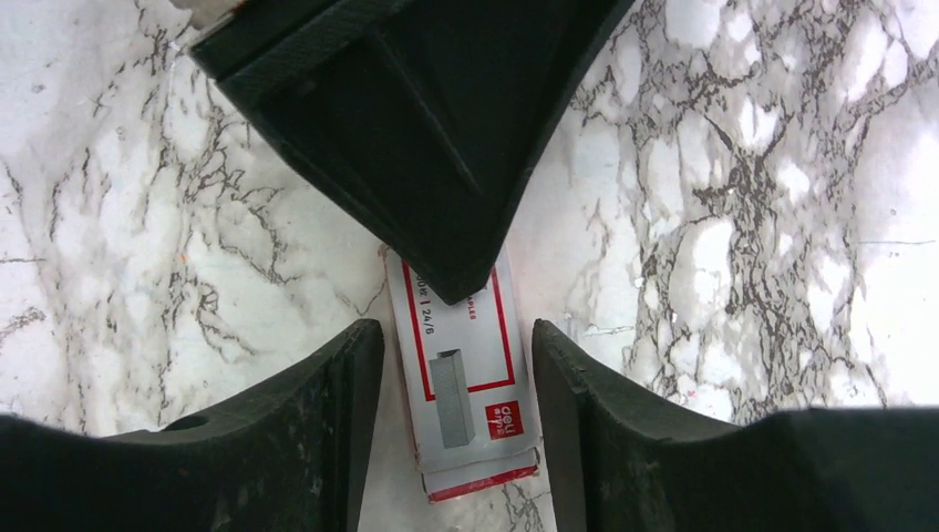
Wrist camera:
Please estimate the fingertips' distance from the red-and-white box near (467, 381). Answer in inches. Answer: 0.7
